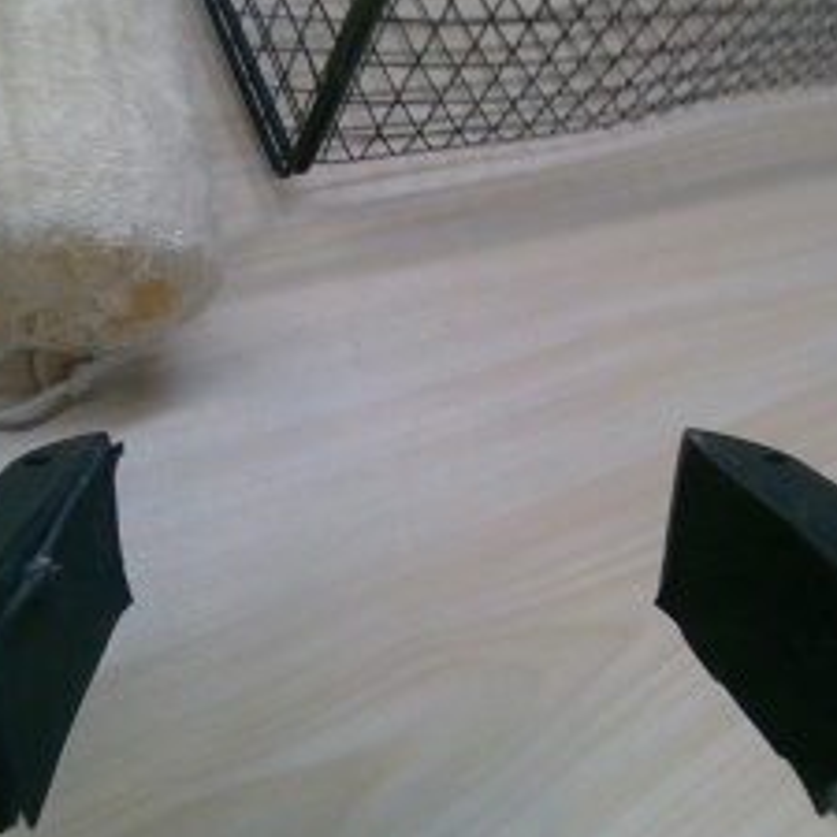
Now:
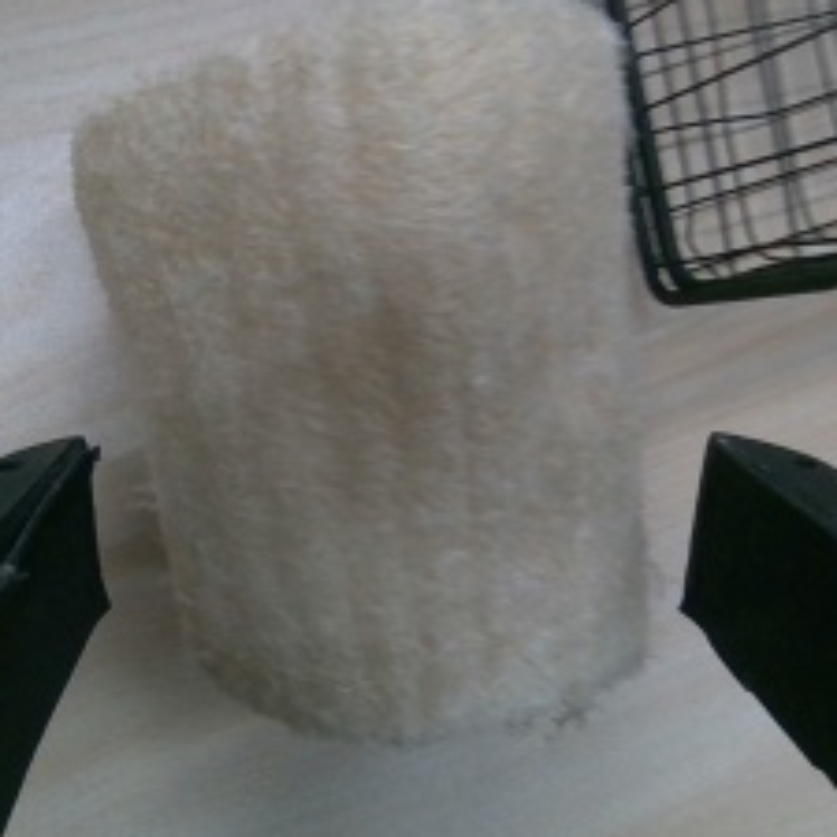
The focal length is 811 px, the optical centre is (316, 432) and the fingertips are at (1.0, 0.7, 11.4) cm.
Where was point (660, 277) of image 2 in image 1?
[270, 140]
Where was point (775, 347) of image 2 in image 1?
[392, 235]
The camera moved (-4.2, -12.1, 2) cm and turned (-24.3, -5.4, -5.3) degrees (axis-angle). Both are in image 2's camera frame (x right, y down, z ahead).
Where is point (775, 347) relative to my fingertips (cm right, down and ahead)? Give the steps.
In image 1: (392, 235)
Lens distortion: small
Without the rotation = (392, 235) rotated by (24.3, 5.4, 5.3) degrees = (539, -193)
Disparity in y = -193 − 347 = -540 px
Pixels from centre = -193 − 432 = -625 px
Depth = (focal length × move down − pixels from centre × move ahead) ÷ disparity = (811 × (-12.1) − (-625) × 2) ÷ (-540) = (-9813.1 − (-1250)) ÷ (-540) = -8563.1 ÷ (-540) = 15.9 cm
Right of the camera = (x − centre x) × depth ÷ focal length = (775 − 316) × 15.9 ÷ 811 = 9.0 cm
Down from the camera = (y − centre y) × depth ÷ focal length = (347 − 432) × 15.9 ÷ 811 = -1.7 cm
From the fingertips = (right, down, depth) − fingertips = (9.0, -1.7, 15.9) − (1.0, 0.7, 11.4) = (8.0, -2.4, 4.5) cm
Between the fingers? no
